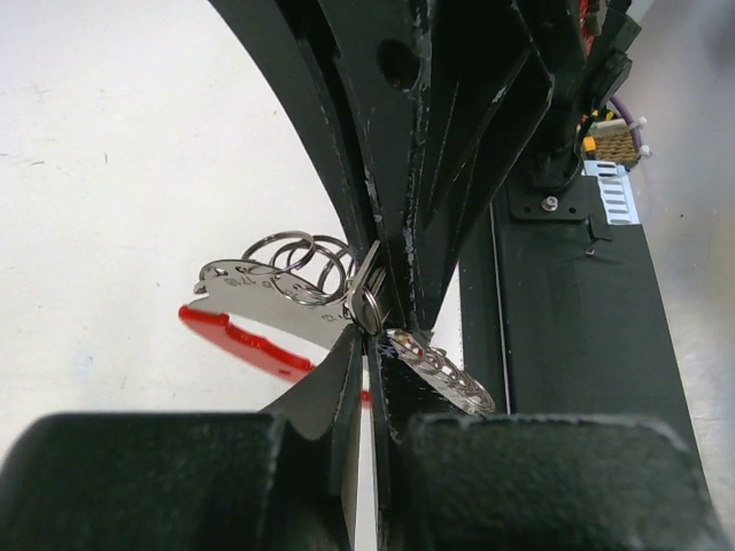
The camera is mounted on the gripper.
Subtracting the depth of the spot at pixel (667, 375) from that of the spot at pixel (61, 57) gives 15.5cm.
Of the two, the spot at pixel (459, 234) and the spot at pixel (32, 187), the farther is the spot at pixel (32, 187).
The Euclidean distance from the spot at pixel (395, 52) to the spot at pixel (61, 57) measures 58.1cm.
The spot at pixel (109, 206) has a depth from the camera of 41.6cm.
In this image, the depth of the spot at pixel (395, 52) is roughly 8.1cm.
